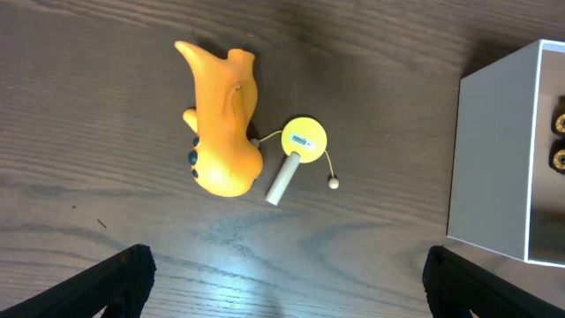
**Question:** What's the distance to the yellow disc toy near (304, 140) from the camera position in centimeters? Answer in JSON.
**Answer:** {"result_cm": 31.2}

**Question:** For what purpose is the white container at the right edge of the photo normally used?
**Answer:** Holding or storing items.

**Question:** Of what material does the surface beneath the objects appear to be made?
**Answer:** Wood, or a wood-look material.

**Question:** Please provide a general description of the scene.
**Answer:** An orange toy animal lies on a dark, wood-grained surface beside a small yellow disc with a pale handle and two beaded strings. A white open container is partly visible at the right edge. Two dark gripper fingers extend into view from the lower corners.

